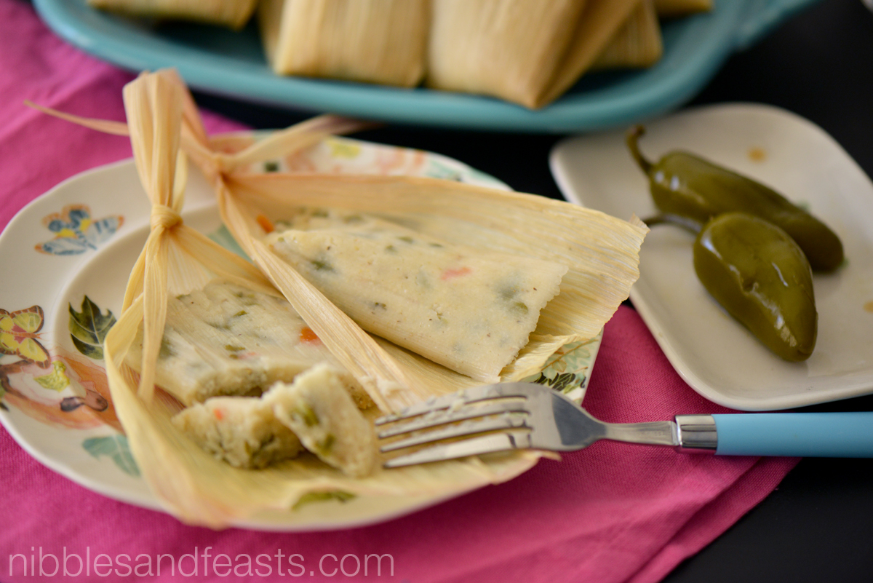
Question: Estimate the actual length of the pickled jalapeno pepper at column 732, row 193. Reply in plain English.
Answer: Around 0.078 metres, longest side.

